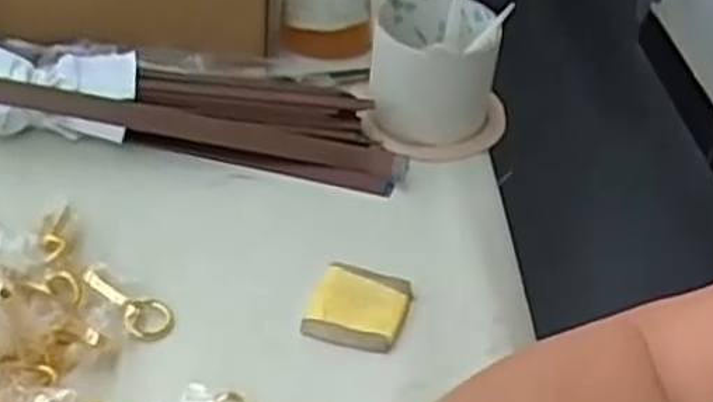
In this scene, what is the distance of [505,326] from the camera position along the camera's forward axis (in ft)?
1.623

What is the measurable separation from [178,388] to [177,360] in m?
0.018

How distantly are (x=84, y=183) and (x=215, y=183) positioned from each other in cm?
7.7

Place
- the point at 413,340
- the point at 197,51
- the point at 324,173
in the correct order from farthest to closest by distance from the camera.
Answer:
the point at 197,51 > the point at 324,173 > the point at 413,340

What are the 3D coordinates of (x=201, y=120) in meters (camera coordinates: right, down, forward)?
(-0.092, -0.048, 0.575)

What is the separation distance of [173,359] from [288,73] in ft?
0.673

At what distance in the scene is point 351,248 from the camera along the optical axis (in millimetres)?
554

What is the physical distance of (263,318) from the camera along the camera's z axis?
22.43 inches

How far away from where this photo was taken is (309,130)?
1.925 ft

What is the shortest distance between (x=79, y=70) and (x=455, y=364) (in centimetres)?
29.3

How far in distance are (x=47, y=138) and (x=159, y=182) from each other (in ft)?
0.232

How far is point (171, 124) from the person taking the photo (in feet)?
1.876

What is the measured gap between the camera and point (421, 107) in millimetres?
648

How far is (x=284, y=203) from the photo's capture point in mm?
575

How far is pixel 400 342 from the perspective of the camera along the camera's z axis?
467mm

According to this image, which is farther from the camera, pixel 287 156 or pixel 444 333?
pixel 287 156

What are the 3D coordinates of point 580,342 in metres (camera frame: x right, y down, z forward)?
(0.094, 0.059, 0.389)

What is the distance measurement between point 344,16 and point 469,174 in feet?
0.524

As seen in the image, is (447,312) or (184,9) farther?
(184,9)

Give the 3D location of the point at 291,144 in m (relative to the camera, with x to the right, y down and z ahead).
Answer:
(-0.039, -0.035, 0.581)

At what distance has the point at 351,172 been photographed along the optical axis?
1.897 ft

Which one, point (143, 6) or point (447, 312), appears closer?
point (447, 312)

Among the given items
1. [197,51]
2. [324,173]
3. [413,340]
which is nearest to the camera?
[413,340]
